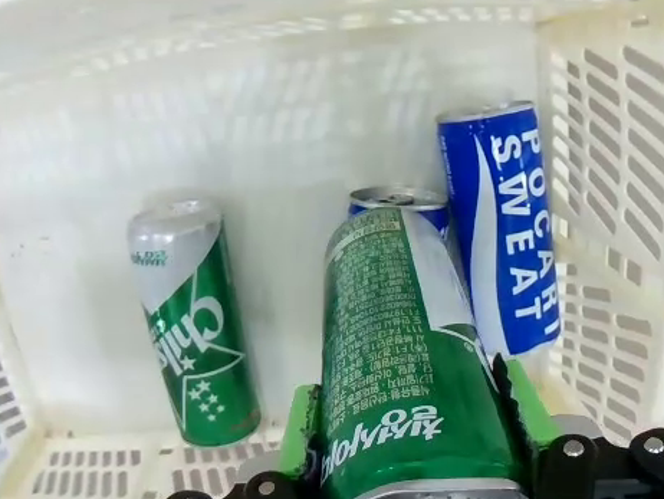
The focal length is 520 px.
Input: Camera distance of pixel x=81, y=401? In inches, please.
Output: roughly 13.1 in
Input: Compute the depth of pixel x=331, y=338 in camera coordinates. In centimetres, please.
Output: roughly 15.8 cm
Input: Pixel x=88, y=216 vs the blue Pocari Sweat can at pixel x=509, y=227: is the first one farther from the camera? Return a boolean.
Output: true
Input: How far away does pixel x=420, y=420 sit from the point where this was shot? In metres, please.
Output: roughly 0.110 m
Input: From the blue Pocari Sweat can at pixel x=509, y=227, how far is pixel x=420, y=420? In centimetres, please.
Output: roughly 15.9 cm
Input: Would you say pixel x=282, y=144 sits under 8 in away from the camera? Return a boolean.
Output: false
